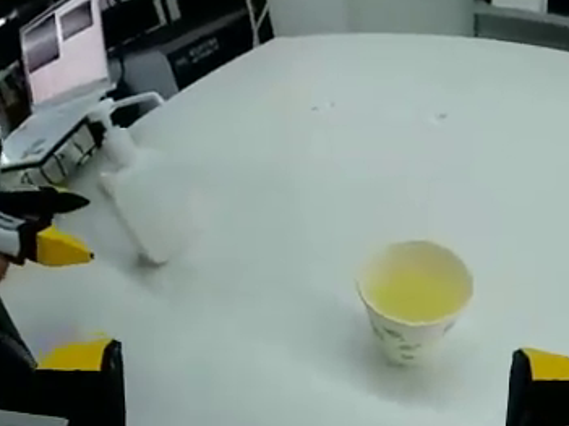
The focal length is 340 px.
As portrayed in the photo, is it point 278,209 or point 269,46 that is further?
point 269,46

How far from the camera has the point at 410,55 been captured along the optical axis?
786 millimetres

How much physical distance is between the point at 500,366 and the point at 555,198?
9.49 inches

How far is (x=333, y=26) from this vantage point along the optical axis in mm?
2519

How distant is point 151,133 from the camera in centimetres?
71.4

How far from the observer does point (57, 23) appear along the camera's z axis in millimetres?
605

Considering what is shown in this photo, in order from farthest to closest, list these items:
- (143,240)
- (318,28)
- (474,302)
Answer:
(318,28)
(143,240)
(474,302)

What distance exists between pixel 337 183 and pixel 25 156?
601 mm

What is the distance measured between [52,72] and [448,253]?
92.1 cm

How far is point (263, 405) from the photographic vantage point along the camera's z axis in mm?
245

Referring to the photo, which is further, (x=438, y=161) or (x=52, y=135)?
(x=52, y=135)

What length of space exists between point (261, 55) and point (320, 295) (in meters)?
0.94

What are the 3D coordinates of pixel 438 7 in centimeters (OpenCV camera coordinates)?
(120.2, -161.1, 214.3)

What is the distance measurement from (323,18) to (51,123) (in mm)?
2492

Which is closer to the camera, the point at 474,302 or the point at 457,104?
the point at 474,302

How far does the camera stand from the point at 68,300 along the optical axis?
1.226 feet

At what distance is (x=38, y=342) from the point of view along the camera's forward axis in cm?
32.7

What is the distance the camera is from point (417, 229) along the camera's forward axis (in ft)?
1.15

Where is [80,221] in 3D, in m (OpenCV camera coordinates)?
(-0.346, 0.018, 0.507)

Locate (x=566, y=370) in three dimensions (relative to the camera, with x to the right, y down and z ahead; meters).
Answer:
(0.079, 0.047, 0.065)

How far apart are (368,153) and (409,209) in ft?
0.44

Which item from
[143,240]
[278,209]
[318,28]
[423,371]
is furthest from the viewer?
[318,28]

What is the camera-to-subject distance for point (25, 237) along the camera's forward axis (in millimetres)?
213
